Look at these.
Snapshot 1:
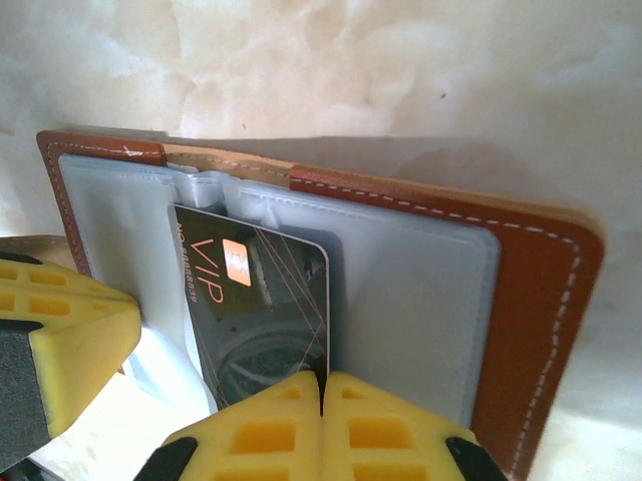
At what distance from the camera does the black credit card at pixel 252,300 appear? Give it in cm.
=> approximately 10.2 cm
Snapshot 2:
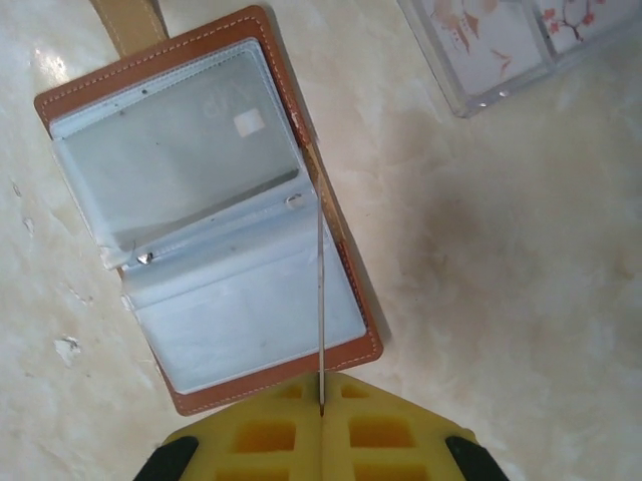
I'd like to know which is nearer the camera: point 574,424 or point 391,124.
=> point 391,124
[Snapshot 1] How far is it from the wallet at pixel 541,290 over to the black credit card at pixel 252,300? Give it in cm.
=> approximately 6.6 cm
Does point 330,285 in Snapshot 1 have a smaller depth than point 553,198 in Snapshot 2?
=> yes
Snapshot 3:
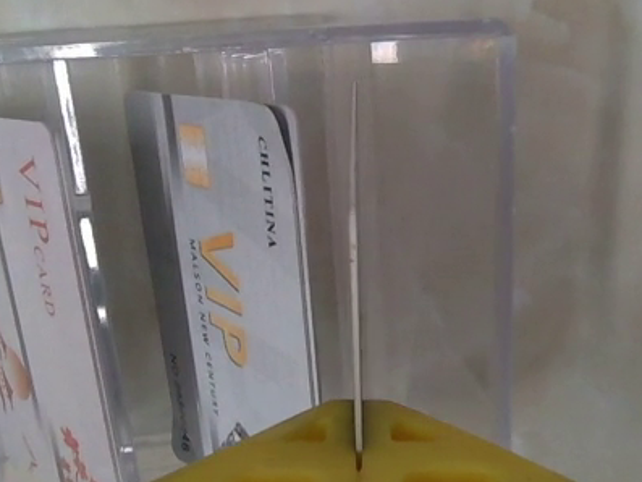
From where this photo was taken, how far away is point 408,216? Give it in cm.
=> approximately 16.2 cm
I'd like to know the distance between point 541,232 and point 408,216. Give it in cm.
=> approximately 3.7 cm
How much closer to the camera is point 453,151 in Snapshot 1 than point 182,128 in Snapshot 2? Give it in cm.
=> 8.5 cm
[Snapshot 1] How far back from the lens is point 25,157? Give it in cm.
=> approximately 14.7 cm
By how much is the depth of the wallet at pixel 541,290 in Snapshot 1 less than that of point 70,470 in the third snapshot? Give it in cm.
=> 6.9 cm
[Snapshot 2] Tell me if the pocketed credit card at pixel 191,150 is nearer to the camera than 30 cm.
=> yes
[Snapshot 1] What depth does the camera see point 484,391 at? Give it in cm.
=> approximately 8.5 cm
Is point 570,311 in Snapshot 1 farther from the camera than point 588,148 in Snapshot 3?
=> no
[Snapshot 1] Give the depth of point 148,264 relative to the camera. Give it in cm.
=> approximately 12.4 cm
